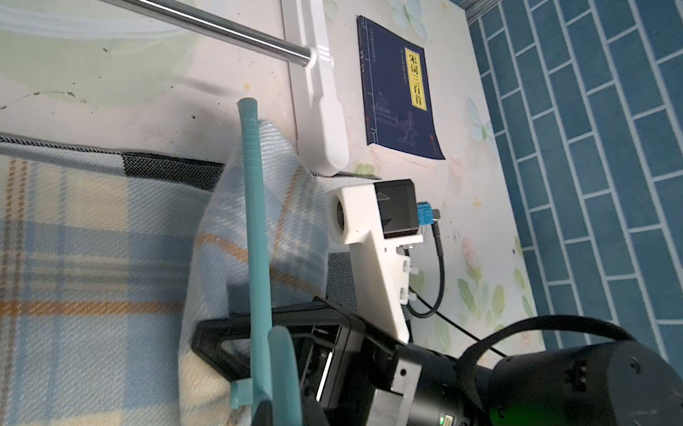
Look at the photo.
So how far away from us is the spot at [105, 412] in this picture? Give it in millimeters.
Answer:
177 millimeters.
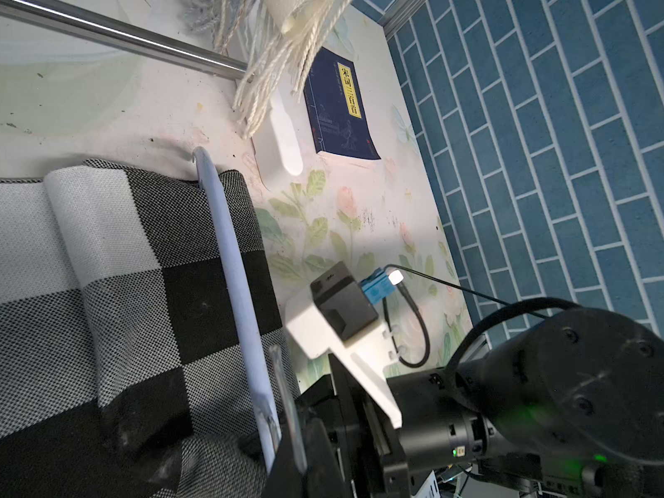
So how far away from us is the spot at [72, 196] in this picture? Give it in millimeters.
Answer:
186 millimeters.
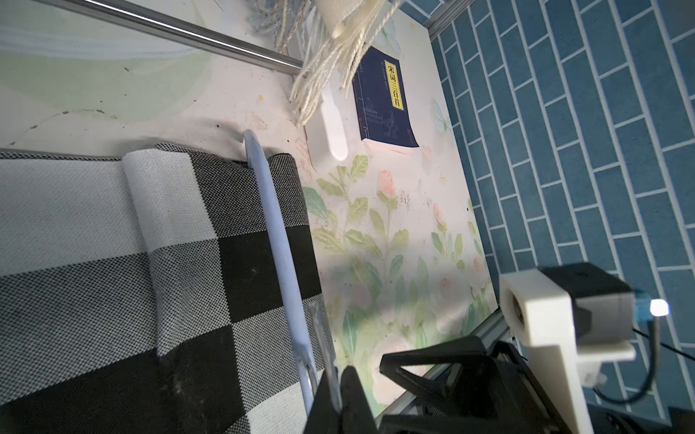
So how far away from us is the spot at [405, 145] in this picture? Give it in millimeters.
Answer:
468 millimeters.
